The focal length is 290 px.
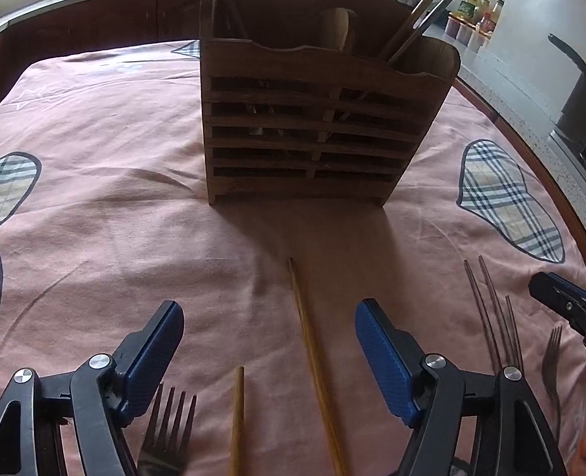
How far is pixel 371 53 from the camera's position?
170 mm

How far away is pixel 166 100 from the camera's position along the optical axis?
259 millimetres

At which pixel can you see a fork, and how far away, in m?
[163,439], 0.108 m

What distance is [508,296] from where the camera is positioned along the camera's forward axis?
0.203 metres

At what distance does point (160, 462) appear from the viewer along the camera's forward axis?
10.0 cm

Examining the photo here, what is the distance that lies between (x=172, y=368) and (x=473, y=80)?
65.8 cm

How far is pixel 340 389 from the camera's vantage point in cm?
14.3

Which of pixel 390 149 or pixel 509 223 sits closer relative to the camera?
pixel 390 149

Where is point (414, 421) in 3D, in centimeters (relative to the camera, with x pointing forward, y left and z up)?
(6.3, -3.4, -5.0)

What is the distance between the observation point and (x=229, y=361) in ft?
0.463

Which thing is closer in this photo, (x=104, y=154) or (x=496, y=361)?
(x=496, y=361)

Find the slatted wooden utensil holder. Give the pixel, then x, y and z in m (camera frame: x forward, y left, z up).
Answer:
(319, 129), at (0.162, -0.016, 0.063)

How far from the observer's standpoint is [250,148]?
0.558 feet

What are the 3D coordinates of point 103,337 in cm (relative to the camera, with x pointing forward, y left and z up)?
(12.8, 10.1, -5.6)

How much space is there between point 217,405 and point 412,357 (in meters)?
0.099

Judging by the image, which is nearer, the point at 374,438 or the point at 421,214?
the point at 374,438

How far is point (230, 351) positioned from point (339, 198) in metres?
0.138

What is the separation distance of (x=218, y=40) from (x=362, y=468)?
0.225m

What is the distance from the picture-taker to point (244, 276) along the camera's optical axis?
0.171m
